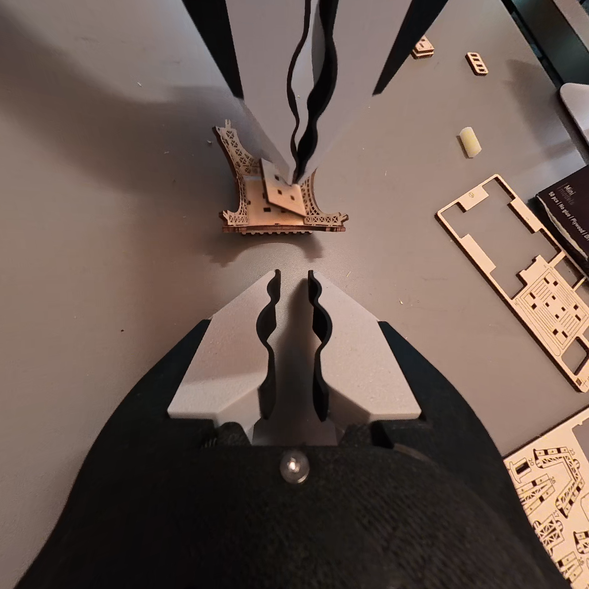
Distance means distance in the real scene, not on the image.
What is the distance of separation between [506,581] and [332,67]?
14.6 cm

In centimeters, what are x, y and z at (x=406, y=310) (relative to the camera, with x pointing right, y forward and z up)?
(7.6, 16.8, -1.1)

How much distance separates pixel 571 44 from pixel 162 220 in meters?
0.569

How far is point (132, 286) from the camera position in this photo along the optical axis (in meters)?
0.136

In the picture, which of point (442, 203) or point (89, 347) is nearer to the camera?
point (89, 347)

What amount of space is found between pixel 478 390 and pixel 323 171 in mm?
185

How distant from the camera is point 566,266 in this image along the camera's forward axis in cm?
21.1

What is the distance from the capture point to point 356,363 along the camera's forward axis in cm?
7.7

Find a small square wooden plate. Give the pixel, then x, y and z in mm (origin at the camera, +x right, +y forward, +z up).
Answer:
(283, 199), at (-7, 154, 59)

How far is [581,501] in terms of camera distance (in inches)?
5.97

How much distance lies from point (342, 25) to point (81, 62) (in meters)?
0.195

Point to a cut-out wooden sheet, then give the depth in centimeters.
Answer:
[497, 255], 19.9 centimeters

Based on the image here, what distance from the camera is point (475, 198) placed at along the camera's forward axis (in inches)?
8.19

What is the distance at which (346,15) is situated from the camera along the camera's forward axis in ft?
0.267

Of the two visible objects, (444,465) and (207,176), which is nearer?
(444,465)

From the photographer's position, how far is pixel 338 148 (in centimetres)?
19.6

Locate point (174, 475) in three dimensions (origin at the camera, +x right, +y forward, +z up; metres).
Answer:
(-0.023, 0.048, -0.035)

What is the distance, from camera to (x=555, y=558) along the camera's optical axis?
0.139 metres

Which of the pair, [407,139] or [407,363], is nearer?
[407,363]
